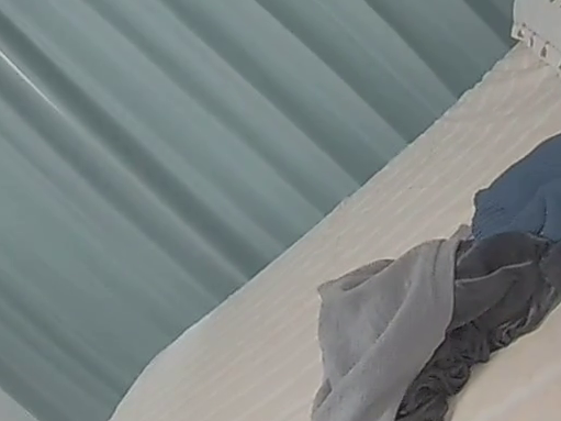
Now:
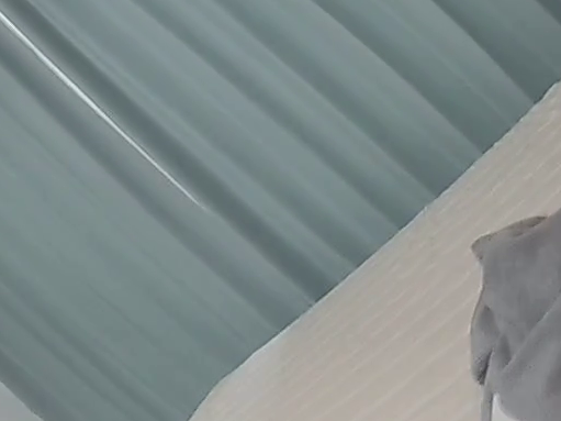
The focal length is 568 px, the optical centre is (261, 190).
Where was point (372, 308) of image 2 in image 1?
[281, 301]
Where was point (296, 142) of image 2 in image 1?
[230, 128]
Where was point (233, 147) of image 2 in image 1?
[169, 132]
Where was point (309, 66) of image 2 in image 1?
[241, 56]
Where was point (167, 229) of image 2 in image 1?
[109, 207]
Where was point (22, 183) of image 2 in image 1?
out of view
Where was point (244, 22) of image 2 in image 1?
[179, 11]
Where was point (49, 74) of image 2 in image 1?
out of view
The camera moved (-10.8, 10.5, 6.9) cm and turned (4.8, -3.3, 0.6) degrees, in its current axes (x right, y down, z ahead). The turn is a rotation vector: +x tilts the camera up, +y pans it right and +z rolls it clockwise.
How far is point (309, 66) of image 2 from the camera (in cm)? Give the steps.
Same point in image 1: (241, 56)
Lens distortion: small
With the camera's turn undone = (241, 56) rotated by (-4.8, 3.3, -0.6) degrees = (273, 105)
Disparity in y = 105 - 66 = 39 px
Pixels from centre = 105 - 190 = -85 px
Depth = (focal length * move down - pixels from centre * move ahead) / disparity = (568 * 10.5 - (-85) * 6.9) / 39 = (5964 - (-586.5)) / 39 = 6550.5 / 39 = 168.0 cm
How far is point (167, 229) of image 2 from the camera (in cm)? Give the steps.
Same point in image 1: (109, 207)
Lens distortion: small
With the camera's turn undone = (109, 207) rotated by (-4.8, 3.3, -0.6) degrees = (143, 256)
Disparity in y = 256 - 229 = 27 px
Pixels from centre = 256 - 190 = 66 px
Depth = (focal length * move down - pixels from centre * move ahead) / disparity = (568 * 10.5 - 66 * 6.9) / 27 = (5964 - 455.4) / 27 = 5508.6 / 27 = 204.0 cm
